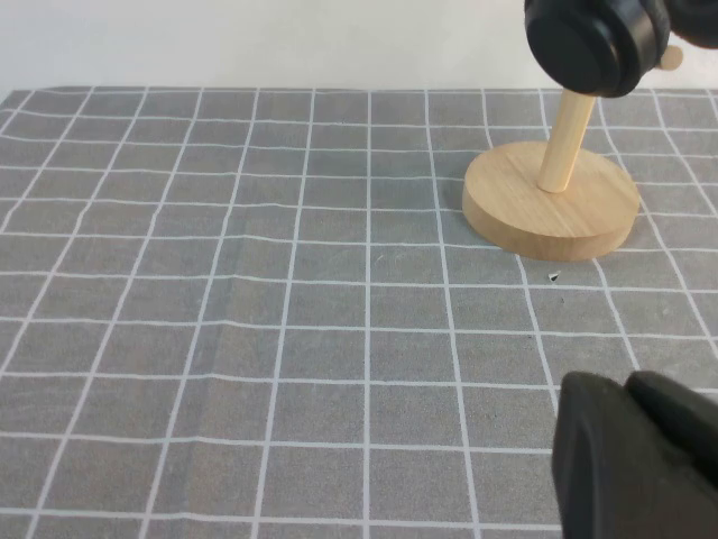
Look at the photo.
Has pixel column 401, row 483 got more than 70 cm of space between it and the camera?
no
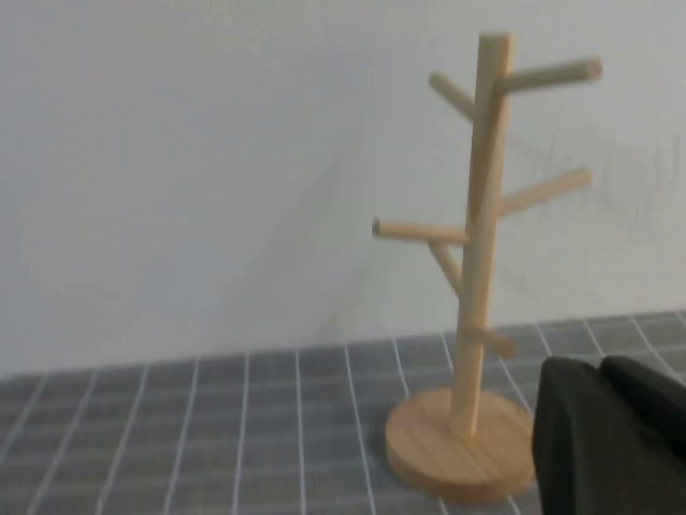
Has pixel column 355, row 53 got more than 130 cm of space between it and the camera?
no
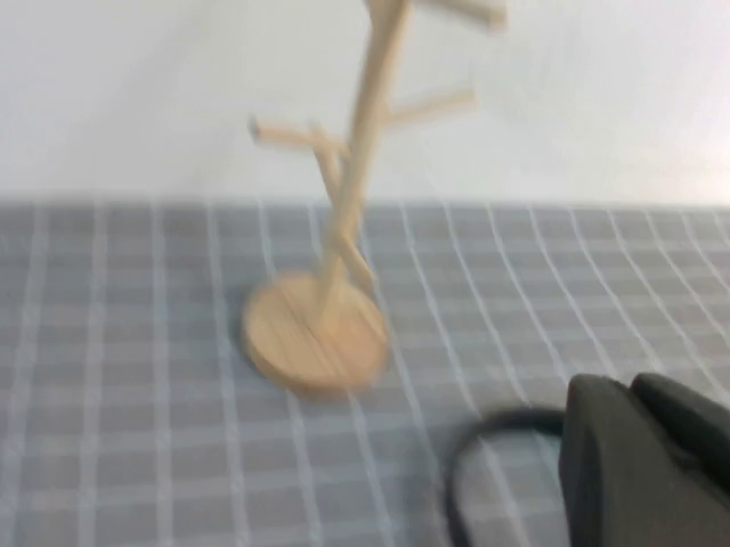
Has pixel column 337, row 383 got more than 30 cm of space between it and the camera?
yes
